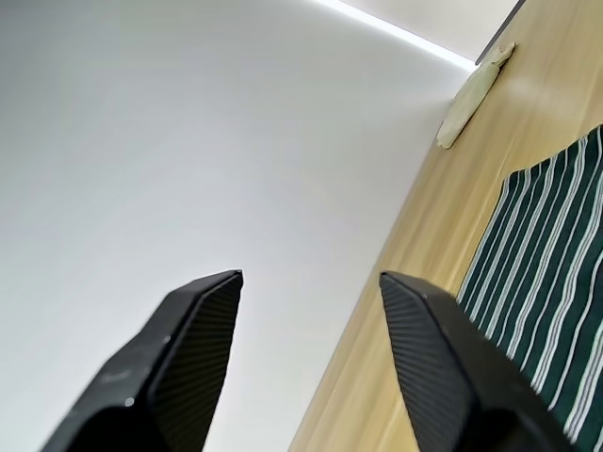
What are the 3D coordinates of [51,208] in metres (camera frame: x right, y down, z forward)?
(-0.604, -0.082, 0.671)

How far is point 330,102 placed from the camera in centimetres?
76.7

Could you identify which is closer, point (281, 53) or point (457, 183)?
point (457, 183)

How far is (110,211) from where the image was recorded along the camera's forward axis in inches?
26.92

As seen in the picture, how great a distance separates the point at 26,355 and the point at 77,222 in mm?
311

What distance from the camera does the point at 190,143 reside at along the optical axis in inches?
28.27

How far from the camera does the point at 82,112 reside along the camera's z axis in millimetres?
709

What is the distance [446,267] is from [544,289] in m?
0.166

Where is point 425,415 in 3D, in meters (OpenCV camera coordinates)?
(0.027, 0.040, 0.067)

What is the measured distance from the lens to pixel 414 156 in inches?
30.26

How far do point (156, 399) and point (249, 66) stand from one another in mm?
877

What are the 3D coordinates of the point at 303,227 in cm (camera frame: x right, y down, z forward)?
(-0.9, -4.0, 71.4)

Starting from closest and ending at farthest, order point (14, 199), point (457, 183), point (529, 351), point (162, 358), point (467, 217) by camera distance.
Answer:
point (162, 358), point (529, 351), point (467, 217), point (457, 183), point (14, 199)

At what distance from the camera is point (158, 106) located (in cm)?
72.4

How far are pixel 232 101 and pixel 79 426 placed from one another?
2.689 ft

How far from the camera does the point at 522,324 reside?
0.766ft

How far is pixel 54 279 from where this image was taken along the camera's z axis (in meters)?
0.650

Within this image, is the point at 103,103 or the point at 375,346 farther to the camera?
the point at 103,103

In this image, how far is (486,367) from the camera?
0.055 m

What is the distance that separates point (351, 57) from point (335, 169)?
327mm

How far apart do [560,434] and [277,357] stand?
2.225ft

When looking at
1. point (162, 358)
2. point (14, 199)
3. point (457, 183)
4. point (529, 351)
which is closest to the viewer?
point (162, 358)

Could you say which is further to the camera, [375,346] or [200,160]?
[200,160]
